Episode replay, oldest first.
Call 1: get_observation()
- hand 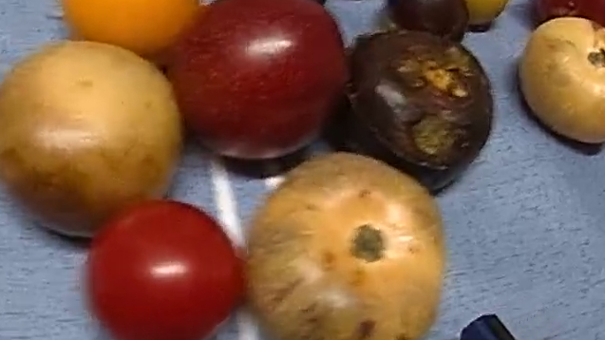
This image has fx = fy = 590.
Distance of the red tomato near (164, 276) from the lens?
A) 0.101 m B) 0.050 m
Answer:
A
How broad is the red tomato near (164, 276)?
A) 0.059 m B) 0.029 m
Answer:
B
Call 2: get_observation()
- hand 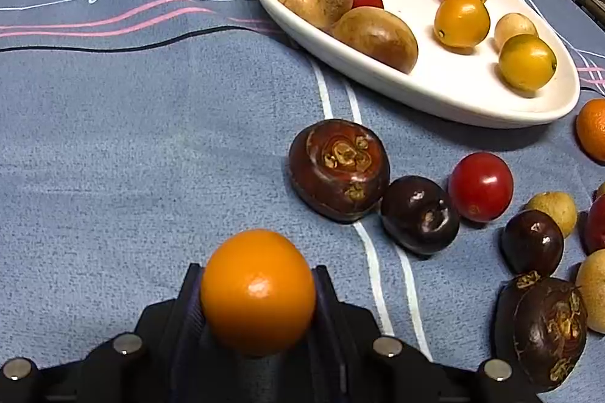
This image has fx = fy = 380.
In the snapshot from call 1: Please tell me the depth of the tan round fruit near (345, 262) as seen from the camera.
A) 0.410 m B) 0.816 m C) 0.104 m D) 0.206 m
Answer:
C
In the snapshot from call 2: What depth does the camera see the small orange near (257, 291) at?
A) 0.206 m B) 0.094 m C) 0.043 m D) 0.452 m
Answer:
B
